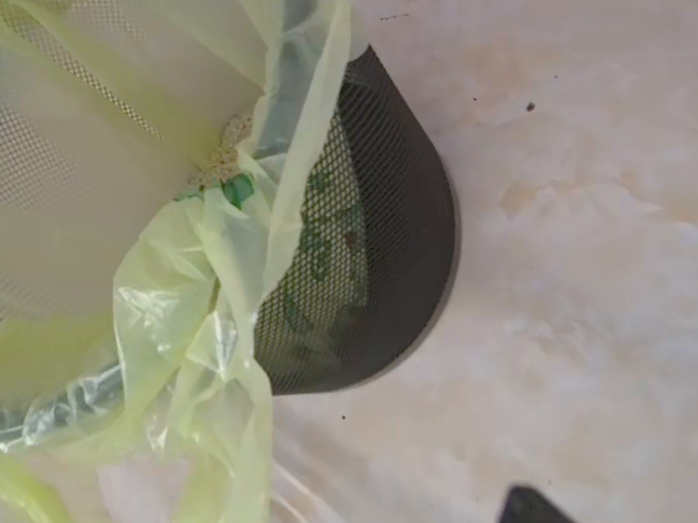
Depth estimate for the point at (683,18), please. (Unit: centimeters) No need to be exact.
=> approximately 41cm
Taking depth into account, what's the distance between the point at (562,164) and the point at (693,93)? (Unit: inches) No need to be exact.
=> approximately 3in
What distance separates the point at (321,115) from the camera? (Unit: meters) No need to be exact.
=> approximately 0.17m
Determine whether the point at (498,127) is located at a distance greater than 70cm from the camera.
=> no
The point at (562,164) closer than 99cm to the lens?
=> yes
